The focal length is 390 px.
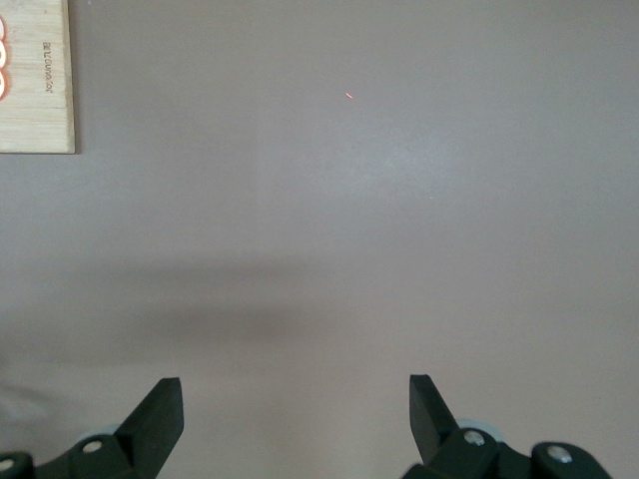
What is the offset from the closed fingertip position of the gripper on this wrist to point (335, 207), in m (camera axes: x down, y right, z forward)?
(-0.112, 0.032, 0.426)

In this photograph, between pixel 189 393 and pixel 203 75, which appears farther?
pixel 189 393

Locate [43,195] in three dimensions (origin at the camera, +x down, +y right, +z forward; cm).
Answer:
(-7.1, -42.8, 58.8)

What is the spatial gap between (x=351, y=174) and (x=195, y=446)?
0.507 metres

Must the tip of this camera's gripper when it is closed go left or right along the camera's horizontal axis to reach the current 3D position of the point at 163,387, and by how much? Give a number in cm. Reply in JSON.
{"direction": "left", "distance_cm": 4.6}

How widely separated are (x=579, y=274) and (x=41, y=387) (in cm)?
87.5

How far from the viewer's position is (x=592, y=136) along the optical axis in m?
0.578

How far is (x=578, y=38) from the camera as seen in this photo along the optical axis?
564 millimetres

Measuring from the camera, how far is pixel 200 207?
23.23 inches

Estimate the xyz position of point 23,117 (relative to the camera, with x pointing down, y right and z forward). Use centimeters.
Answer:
(-18.3, -44.0, 56.4)

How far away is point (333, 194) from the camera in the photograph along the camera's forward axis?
588 mm

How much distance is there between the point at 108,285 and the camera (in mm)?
602

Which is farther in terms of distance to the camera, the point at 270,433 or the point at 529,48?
the point at 270,433

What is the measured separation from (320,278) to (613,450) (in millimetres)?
555

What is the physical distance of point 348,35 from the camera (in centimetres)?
56.5

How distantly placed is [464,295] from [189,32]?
57.6 centimetres

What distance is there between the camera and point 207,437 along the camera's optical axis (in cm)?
62.6

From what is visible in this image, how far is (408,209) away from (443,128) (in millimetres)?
131

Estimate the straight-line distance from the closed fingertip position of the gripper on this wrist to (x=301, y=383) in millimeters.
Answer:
484

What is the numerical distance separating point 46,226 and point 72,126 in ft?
0.522

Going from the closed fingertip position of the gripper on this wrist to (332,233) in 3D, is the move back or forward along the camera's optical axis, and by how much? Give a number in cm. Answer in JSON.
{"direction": "forward", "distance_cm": 43.0}

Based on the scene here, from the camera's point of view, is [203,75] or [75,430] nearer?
[203,75]

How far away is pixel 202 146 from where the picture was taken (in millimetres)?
581

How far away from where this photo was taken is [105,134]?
1.900 feet

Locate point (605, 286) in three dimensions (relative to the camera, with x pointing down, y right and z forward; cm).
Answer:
(7.2, 44.5, 60.0)
